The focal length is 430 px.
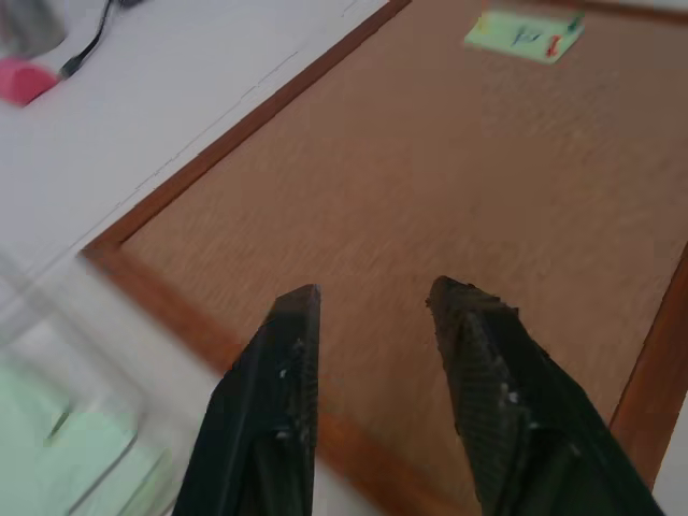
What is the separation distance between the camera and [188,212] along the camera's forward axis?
0.864 ft

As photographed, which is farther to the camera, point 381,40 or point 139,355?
point 381,40

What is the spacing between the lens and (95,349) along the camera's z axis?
8.98 inches

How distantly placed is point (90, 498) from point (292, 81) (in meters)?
0.293

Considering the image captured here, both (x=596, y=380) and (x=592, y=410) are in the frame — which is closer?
(x=592, y=410)

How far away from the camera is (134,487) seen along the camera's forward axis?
17.7 centimetres

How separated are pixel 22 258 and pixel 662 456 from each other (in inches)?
14.43

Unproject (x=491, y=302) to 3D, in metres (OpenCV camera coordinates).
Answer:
(0.028, 0.008, 0.082)

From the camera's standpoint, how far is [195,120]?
13.71 inches

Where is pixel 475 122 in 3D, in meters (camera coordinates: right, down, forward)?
(0.082, -0.089, 0.271)

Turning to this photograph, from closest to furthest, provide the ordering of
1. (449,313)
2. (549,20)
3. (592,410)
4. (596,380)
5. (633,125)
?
(592,410)
(449,313)
(596,380)
(633,125)
(549,20)

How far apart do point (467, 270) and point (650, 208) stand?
101mm

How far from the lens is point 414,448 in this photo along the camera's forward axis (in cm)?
16.7

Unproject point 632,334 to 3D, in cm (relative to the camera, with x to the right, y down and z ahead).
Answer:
(12.2, 3.1, 18.1)

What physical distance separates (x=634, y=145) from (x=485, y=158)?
0.271ft

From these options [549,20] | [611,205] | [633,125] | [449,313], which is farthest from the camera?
[549,20]

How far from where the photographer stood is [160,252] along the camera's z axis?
0.247m

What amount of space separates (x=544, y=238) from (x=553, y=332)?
52 mm

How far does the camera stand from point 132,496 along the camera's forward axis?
0.175m

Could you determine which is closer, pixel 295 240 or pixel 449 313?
pixel 449 313

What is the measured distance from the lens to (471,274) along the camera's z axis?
0.680 feet

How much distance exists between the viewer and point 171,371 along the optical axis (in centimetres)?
21.3
